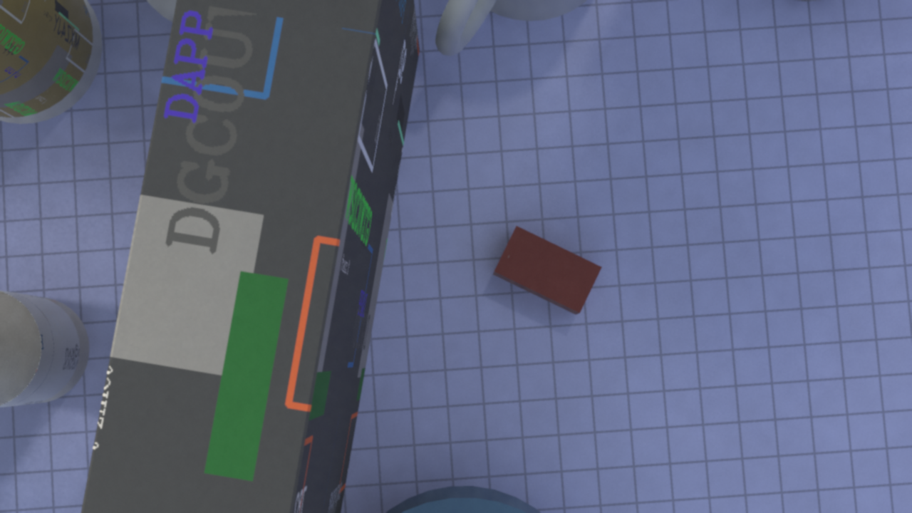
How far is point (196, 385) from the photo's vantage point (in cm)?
36.1

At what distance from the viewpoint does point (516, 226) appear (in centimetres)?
54.4

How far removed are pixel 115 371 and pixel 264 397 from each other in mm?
43

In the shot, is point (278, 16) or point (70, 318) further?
point (70, 318)

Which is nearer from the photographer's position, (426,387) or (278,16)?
(278,16)

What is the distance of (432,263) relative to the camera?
56.2 cm

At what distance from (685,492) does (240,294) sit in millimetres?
265

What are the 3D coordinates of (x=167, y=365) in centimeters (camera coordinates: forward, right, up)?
(36.1, -8.1, -3.1)

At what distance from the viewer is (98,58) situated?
22.28 inches

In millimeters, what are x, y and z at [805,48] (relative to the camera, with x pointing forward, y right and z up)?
(570, 155, 92)

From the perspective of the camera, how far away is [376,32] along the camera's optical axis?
371mm

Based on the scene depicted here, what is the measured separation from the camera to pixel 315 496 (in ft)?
1.387

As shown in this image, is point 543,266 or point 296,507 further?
point 543,266

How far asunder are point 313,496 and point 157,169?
0.391ft

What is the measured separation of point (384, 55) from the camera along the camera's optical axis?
1.336 ft

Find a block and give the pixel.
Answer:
[547,271]

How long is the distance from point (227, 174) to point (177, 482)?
8.8 cm

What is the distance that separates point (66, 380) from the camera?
0.539 meters
